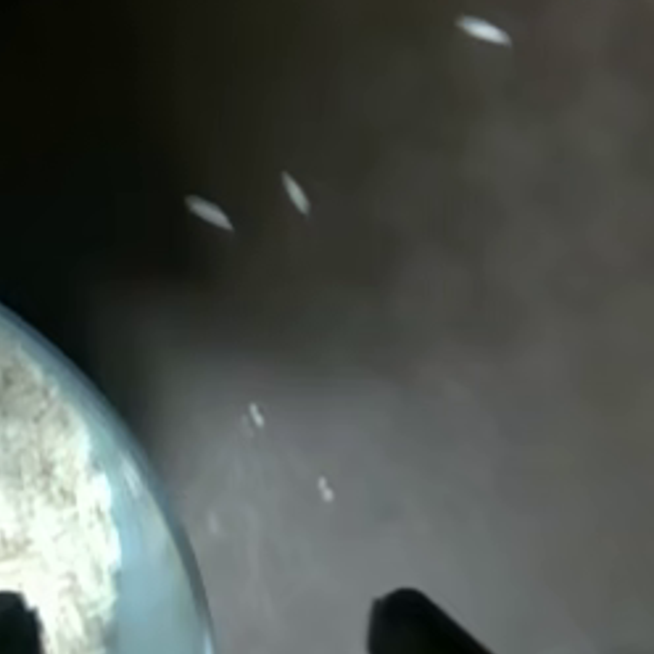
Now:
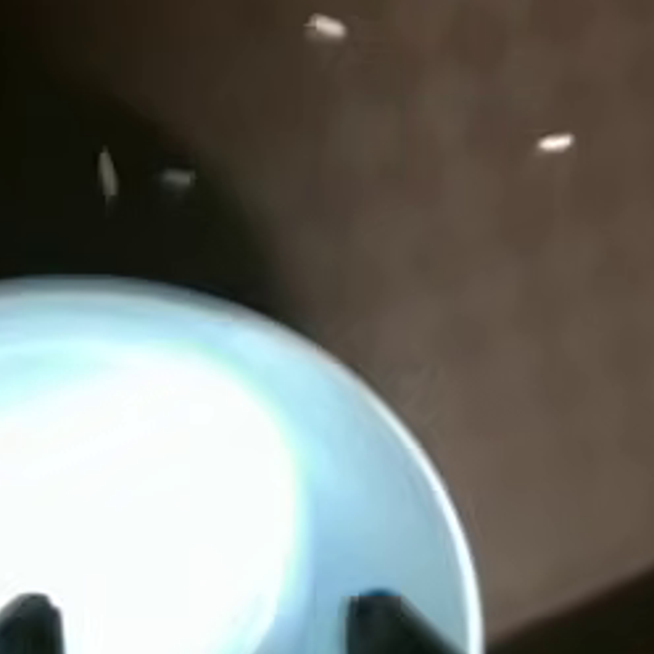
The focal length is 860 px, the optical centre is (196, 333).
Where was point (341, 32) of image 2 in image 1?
[496, 37]
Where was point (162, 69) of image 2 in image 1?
[289, 75]
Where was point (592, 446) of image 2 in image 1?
out of view
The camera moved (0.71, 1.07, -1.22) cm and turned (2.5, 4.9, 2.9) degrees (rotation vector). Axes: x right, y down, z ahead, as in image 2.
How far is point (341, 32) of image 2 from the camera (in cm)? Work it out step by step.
Match in image 1: (496, 37)
Lens distortion: small
Without the rotation = (496, 37) rotated by (-2.5, -4.9, -2.9) degrees = (399, 73)
Shift in x = 399 - 341 = 58 px
Pixels from centre = 399 - 196 = 203 px
Depth = (focal length * move right - pixels from centre * move ahead) / shift = (860 * 0.71 - 203 * (-1.22)) / 58 = (610.6 - (-247.66)) / 58 = 858.26 / 58 = 14.8 cm
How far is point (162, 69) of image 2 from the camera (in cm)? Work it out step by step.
Match in image 1: (289, 75)
Lens distortion: small
Without the rotation = (289, 75) rotated by (-2.5, -4.9, -2.9) degrees = (202, 114)
Shift in y = 114 - 69 = 45 px
Pixels from centre = 114 - 333 = -219 px
Depth = (focal length * move down - pixels from centre * move ahead) / shift = (860 * 1.07 - (-219) * (-1.22)) / 45 = (920.2 - 267.18) / 45 = 653.02 / 45 = 14.5 cm
